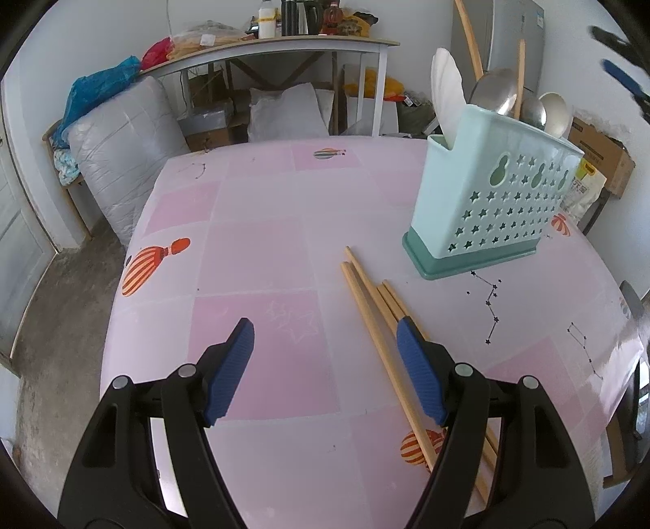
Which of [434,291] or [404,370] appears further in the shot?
[434,291]

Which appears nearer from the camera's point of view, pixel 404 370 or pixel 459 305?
pixel 404 370

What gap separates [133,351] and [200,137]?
4.104 ft

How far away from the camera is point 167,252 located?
0.215m

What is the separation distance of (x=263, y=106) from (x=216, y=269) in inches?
50.87

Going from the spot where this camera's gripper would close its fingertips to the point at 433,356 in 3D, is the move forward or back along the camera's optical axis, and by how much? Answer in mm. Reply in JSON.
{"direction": "back", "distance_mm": 48}

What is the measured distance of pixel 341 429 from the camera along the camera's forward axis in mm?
122

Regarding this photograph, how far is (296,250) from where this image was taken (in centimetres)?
22.3

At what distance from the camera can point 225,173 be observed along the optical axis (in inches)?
12.77

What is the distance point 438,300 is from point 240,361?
160mm

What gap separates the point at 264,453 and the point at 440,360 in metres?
0.112

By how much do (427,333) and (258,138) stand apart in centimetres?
138.2

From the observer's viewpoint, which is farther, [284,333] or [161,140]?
[161,140]

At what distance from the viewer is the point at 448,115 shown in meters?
0.133

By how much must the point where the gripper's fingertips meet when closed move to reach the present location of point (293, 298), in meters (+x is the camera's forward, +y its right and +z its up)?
(0.057, -0.025, 0.005)

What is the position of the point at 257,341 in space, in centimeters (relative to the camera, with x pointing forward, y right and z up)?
(16.1, -4.7, -5.7)

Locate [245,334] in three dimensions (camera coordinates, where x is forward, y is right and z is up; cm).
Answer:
(10.4, -3.6, -3.4)

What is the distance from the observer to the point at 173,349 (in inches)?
5.87

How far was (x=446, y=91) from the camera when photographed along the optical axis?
0.403 feet

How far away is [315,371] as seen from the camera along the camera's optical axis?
0.488ft

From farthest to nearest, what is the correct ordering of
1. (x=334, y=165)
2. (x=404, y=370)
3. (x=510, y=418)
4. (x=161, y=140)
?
(x=161, y=140)
(x=334, y=165)
(x=404, y=370)
(x=510, y=418)

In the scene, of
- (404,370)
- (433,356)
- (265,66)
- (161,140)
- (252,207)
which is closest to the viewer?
(433,356)

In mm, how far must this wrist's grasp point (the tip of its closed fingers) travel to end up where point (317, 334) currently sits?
41

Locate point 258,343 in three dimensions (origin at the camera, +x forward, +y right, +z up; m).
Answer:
(0.160, -0.046, -0.058)

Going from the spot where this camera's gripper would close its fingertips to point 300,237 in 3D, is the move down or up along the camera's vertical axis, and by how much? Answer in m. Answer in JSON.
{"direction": "up", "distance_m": 0.055}

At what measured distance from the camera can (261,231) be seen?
239 millimetres
